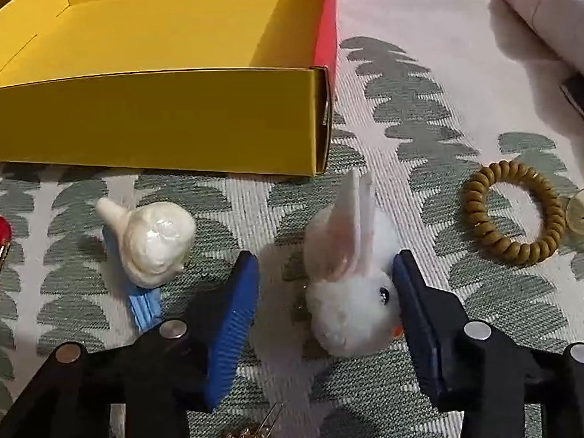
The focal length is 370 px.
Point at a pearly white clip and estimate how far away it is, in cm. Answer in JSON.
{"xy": [154, 242], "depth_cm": 11.4}
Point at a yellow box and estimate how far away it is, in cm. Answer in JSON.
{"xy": [112, 120], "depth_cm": 13.6}
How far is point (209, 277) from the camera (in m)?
0.137
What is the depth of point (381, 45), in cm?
23.8
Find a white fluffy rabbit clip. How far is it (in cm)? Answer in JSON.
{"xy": [350, 293], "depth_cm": 10.0}
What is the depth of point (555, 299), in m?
0.131
